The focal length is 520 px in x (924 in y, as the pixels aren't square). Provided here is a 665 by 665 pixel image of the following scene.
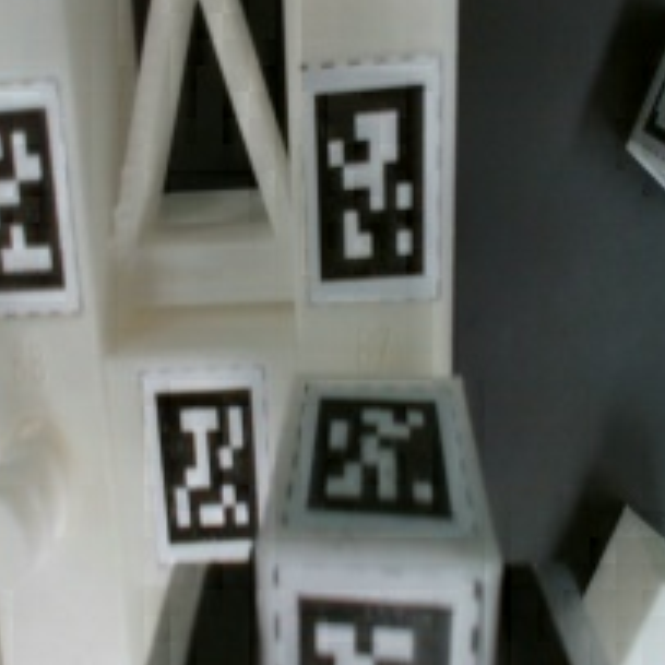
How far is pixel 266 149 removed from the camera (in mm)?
101

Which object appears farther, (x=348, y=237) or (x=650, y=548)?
(x=650, y=548)

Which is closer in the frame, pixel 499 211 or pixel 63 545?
pixel 63 545

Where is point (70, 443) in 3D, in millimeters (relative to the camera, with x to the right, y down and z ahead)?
(-51, 12, 101)

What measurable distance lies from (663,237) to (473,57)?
8.2cm

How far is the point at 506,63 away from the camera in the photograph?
0.601 feet

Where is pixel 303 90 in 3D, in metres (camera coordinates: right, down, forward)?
(-0.005, -0.024, 0.092)

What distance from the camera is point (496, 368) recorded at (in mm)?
208

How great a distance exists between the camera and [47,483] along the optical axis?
9.7 cm

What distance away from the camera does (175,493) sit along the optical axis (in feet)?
0.346

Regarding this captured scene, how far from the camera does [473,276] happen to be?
20.0cm

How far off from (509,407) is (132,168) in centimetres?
16.0

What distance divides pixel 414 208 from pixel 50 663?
9.3 centimetres

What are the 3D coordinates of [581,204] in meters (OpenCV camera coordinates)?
(0.092, -0.027, 0.192)

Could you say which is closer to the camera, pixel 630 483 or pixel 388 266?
pixel 388 266

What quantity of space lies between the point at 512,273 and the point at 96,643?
157 mm

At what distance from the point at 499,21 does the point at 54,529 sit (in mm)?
160

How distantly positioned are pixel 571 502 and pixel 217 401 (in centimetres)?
17.3

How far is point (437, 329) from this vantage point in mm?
100

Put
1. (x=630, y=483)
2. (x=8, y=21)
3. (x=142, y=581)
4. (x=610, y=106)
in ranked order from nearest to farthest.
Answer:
(x=8, y=21), (x=142, y=581), (x=610, y=106), (x=630, y=483)

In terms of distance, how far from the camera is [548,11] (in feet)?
0.587

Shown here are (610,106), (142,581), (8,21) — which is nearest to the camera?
(8,21)

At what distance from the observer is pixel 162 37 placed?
10.0 centimetres
